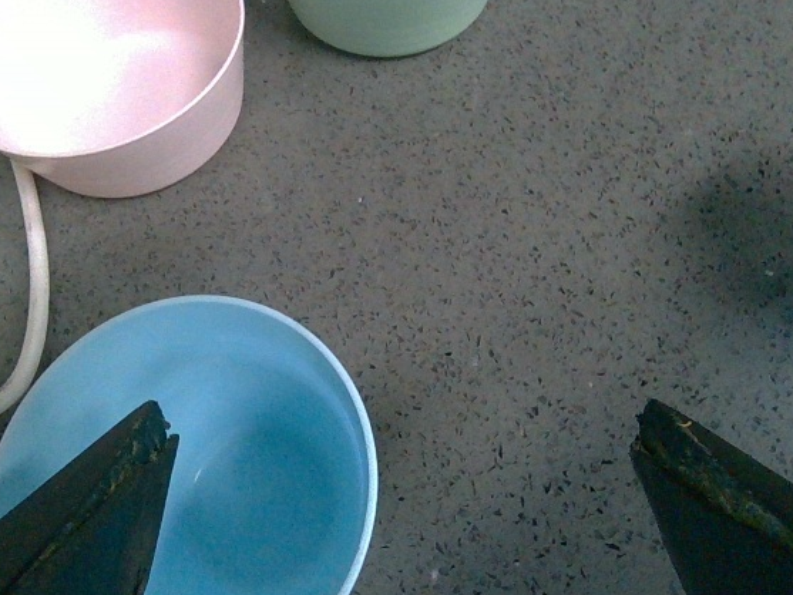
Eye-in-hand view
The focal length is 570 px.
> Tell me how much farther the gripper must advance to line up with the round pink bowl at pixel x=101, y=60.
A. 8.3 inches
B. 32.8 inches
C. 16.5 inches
A
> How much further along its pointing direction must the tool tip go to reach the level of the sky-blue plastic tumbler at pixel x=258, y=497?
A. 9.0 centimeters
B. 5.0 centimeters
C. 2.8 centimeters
B
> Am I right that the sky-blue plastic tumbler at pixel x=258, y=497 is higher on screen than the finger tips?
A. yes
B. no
B
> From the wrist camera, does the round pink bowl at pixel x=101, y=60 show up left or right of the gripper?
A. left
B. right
A
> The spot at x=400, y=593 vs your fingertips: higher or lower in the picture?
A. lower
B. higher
A
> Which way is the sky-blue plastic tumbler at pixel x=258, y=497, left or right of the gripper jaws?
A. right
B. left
B
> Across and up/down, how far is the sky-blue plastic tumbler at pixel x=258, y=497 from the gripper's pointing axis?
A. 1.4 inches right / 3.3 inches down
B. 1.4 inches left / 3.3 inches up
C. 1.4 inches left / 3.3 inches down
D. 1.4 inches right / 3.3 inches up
C
